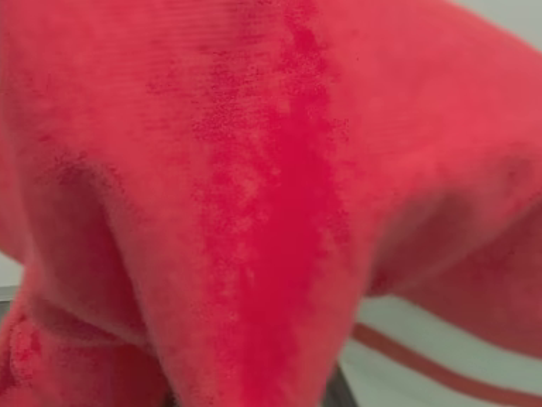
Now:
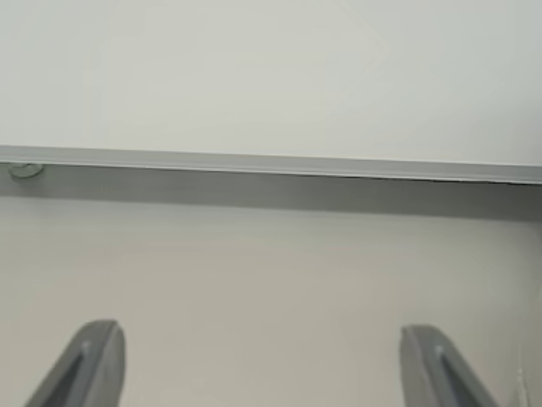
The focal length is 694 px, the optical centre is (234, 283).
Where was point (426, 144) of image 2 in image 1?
hidden
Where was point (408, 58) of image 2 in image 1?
hidden
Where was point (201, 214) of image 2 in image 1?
out of view
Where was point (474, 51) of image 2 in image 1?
hidden
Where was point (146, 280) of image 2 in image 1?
out of view
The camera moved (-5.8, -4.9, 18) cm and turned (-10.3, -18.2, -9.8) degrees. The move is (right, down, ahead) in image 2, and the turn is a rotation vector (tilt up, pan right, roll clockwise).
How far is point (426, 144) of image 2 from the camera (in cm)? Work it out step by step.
Same point in image 1: hidden, so can't triangulate
Estimated depth ≈ 64.3 cm
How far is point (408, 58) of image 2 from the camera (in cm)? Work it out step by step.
Same point in image 1: hidden, so can't triangulate
Estimated depth ≈ 58.6 cm
